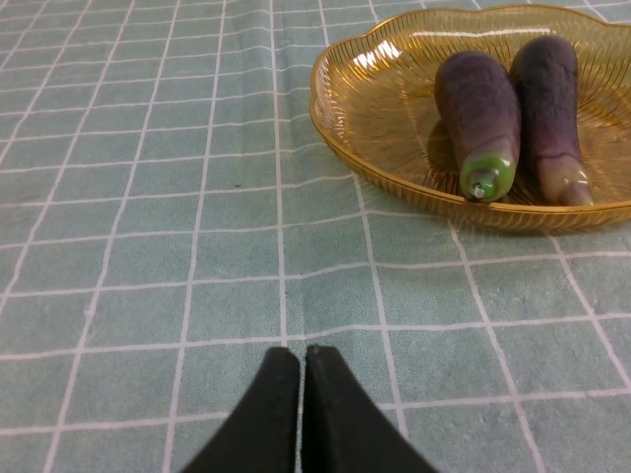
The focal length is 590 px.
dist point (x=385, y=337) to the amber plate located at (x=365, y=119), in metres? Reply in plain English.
The 3D distance between point (x=385, y=337) and the amber plate located at (x=365, y=119) comes to 0.18 metres.
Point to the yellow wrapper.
I can't spot any yellow wrapper.
